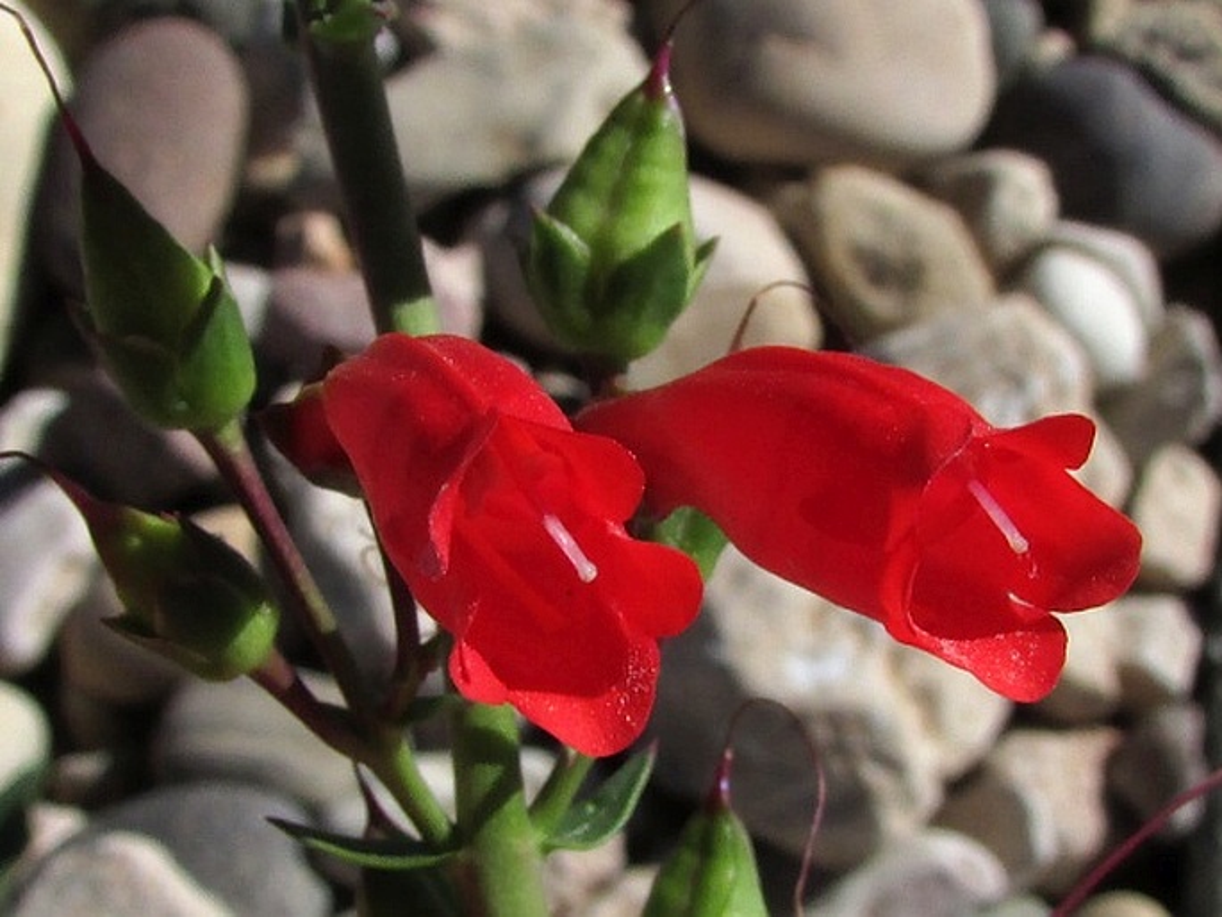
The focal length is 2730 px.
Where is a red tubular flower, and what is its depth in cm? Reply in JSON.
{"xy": [887, 503], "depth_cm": 10.6}
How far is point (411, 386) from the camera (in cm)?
10.5
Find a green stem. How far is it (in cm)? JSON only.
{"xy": [289, 566], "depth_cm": 11.8}
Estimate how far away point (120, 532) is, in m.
0.114
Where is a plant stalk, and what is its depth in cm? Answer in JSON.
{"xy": [495, 817], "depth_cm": 12.3}
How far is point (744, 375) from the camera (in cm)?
11.1
